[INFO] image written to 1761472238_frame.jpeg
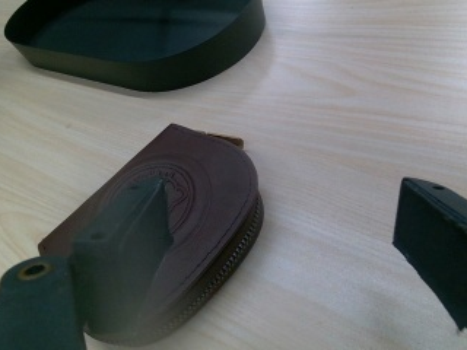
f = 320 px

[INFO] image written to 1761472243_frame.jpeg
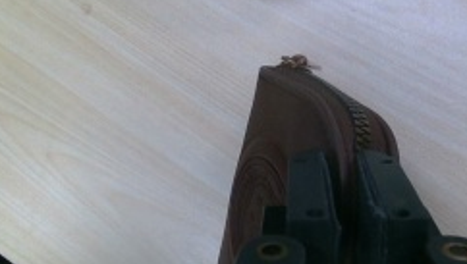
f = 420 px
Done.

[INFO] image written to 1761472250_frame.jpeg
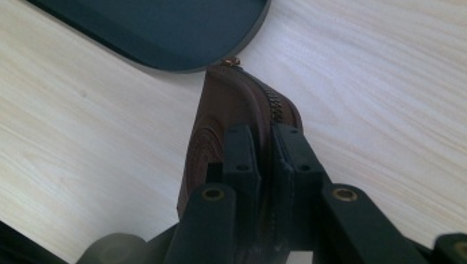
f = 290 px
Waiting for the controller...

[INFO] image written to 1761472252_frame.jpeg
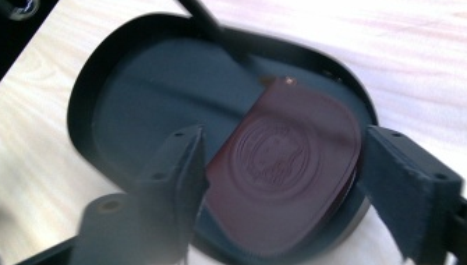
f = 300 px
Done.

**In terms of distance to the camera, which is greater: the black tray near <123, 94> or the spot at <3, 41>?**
the spot at <3, 41>

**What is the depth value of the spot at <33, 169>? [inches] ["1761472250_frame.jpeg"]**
10.8 in

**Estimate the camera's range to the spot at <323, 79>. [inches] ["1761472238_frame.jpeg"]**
8.6 in

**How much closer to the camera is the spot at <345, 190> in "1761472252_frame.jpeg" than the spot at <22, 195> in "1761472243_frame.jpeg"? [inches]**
3.6 in

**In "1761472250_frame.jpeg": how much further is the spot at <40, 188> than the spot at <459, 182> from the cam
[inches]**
1.5 in

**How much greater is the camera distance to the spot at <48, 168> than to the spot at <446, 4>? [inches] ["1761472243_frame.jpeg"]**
2.8 in

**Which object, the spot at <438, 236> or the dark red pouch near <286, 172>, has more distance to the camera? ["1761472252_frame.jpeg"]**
the dark red pouch near <286, 172>

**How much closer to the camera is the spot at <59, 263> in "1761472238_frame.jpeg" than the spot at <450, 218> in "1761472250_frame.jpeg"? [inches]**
6.8 in

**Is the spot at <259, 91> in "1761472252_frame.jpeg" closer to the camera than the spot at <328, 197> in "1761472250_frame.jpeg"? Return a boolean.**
false

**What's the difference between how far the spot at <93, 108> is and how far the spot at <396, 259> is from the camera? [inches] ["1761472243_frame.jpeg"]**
6.6 in

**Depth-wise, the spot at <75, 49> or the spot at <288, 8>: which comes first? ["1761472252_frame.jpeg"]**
the spot at <288, 8>

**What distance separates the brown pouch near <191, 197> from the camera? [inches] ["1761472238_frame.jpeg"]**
6.2 in

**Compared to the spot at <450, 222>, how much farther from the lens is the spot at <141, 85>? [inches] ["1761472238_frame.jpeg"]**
7.4 in

